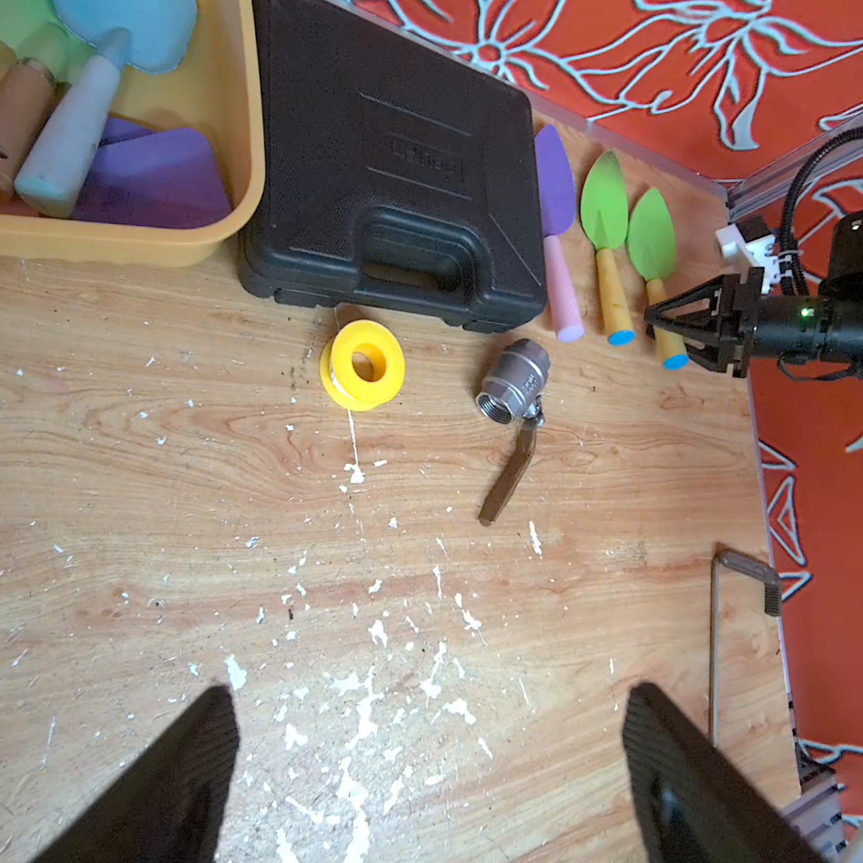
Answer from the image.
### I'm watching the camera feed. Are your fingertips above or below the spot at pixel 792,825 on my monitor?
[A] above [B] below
A

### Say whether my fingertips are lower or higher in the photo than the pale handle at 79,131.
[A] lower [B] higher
A

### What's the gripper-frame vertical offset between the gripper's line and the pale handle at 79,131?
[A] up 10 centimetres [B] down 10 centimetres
A

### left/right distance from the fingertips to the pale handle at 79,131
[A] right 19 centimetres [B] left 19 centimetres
B

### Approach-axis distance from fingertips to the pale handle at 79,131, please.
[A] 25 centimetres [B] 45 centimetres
A

